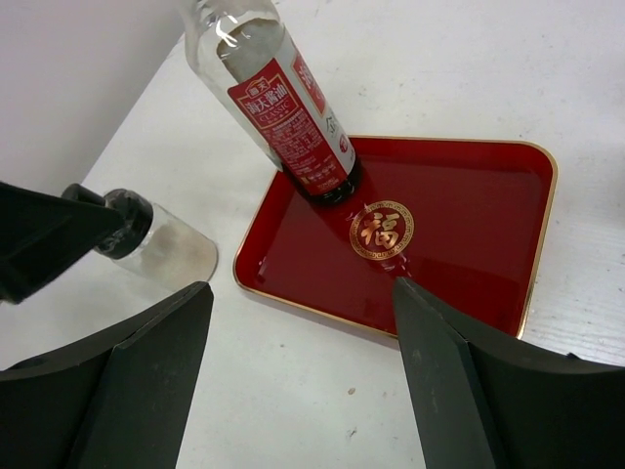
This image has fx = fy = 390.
point (146, 452) compared to the red tray at (469, 225), nearer ... point (146, 452)
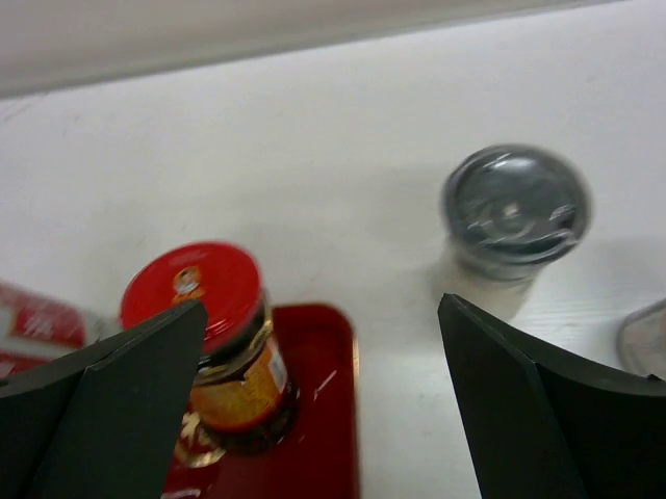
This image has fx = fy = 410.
point (20, 247) compared to the red-capped jar at (231, 296), nearer ... red-capped jar at (231, 296)
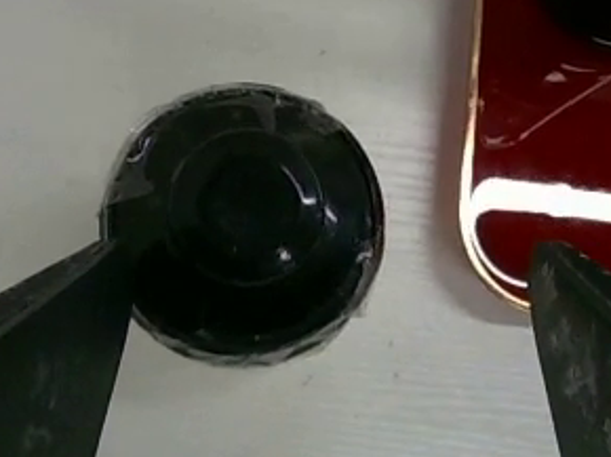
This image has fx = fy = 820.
point (449, 413) compared to the dark-capped shaker at (243, 217), nearer ... dark-capped shaker at (243, 217)
